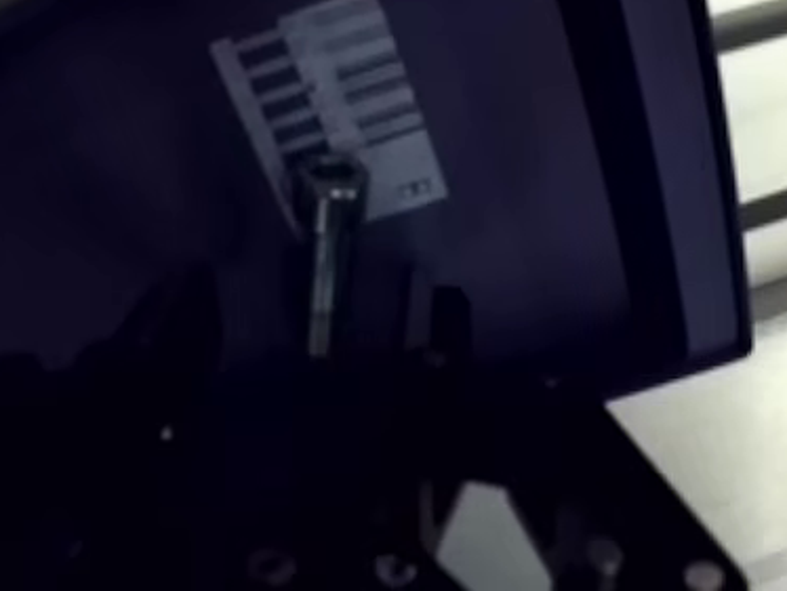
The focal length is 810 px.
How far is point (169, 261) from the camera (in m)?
0.182
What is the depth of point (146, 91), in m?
0.160
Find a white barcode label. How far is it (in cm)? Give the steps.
Location: (316, 78)
Edge pixels: (256, 147), (411, 88)
Size in the image = sqrt((411 - 256)**2 + (147 - 88)**2) = 166 px
Physical size ~ 3.5 cm
Depth = focal length * physical size / size in the image = 810 * 3.5 / 166 = 17.1 cm
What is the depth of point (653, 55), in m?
0.141
